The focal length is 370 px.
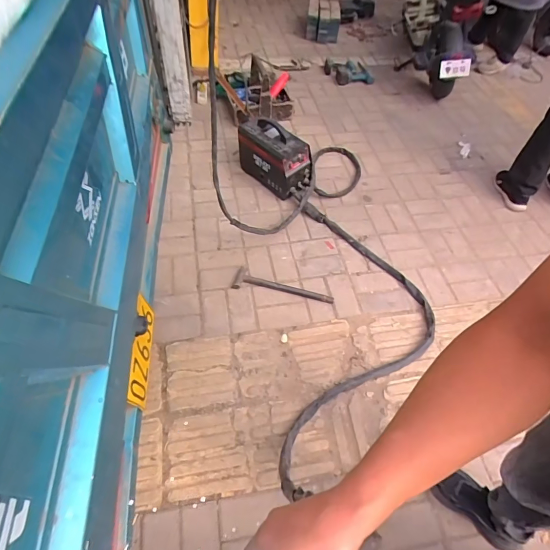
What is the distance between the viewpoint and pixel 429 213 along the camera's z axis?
1700mm

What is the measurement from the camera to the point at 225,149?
1.856 meters

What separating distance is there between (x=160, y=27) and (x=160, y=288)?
87.2 centimetres

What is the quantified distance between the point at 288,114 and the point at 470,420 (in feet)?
6.227

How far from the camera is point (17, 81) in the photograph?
1.042ft

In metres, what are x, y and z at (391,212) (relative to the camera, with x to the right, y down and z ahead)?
(0.531, -0.285, 1.702)

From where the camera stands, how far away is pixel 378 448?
1.075ft

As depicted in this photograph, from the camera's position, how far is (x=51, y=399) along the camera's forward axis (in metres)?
0.383

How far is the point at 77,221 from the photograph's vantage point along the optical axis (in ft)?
1.588

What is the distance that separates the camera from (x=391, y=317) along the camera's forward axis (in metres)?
1.393

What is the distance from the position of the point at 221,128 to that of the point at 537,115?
191.1 centimetres

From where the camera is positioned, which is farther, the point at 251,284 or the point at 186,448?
the point at 251,284

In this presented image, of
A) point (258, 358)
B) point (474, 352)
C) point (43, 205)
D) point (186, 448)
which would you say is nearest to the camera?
point (474, 352)

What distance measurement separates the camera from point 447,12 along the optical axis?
206.0 centimetres

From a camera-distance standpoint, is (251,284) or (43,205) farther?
(251,284)

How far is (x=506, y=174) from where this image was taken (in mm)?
1758

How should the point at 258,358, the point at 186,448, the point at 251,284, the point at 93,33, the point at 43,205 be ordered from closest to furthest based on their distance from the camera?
the point at 43,205
the point at 93,33
the point at 186,448
the point at 258,358
the point at 251,284

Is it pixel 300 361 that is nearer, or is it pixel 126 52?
pixel 126 52

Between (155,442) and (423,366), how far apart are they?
898mm

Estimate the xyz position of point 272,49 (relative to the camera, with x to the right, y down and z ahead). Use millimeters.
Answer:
(-18, -1479, 2462)

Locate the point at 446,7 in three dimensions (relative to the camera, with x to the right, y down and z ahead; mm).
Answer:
(937, -1465, 2048)

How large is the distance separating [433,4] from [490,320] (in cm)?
261.3

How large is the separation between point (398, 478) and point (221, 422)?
0.921m
